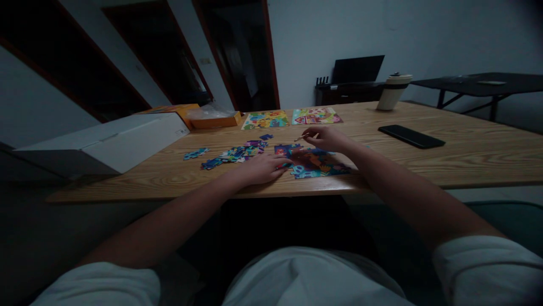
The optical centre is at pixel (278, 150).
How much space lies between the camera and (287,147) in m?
0.457

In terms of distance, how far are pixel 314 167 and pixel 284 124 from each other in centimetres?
36.4

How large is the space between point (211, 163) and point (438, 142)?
68.0cm

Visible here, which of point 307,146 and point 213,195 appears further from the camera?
point 307,146

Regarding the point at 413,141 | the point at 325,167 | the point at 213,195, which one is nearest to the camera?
the point at 213,195

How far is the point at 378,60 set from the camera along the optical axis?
6.558ft

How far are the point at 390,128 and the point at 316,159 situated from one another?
358 mm

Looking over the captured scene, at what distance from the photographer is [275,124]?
645mm

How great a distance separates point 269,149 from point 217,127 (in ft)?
1.290

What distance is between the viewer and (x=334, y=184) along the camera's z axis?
306mm

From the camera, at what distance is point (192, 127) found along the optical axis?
2.218 feet

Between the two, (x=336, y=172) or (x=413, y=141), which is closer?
(x=336, y=172)

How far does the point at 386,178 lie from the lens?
9.72 inches

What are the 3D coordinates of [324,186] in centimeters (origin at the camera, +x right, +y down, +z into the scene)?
(10.4, 10.7, 30.1)

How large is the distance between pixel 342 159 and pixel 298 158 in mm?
123

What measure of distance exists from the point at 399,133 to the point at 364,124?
128mm

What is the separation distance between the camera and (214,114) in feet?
1.969

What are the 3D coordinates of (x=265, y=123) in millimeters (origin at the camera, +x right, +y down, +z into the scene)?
(-65, -178, 672)

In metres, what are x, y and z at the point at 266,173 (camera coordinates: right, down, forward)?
(-0.025, 0.065, 0.287)

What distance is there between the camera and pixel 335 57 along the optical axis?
202.2cm

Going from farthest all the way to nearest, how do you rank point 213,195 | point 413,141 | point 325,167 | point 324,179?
point 413,141 > point 325,167 > point 324,179 > point 213,195

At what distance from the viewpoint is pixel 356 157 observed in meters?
0.283
